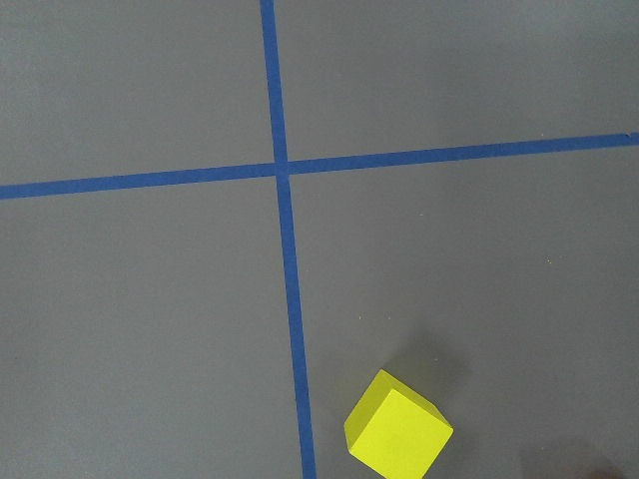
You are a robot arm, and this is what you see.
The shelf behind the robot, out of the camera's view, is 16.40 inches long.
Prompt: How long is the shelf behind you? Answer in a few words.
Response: 16.40 inches

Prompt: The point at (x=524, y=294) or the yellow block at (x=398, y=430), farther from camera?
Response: the point at (x=524, y=294)

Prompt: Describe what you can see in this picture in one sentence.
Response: A bright yellow cube sits on a grey surface marked with two crossing blue lines, and part of a dark reddish object shows at the bottom right corner.

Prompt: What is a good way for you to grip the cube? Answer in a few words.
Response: By two opposite sides

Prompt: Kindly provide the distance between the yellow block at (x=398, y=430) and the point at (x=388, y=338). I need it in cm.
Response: about 7.0 centimetres

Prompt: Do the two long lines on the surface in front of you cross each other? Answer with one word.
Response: Yes

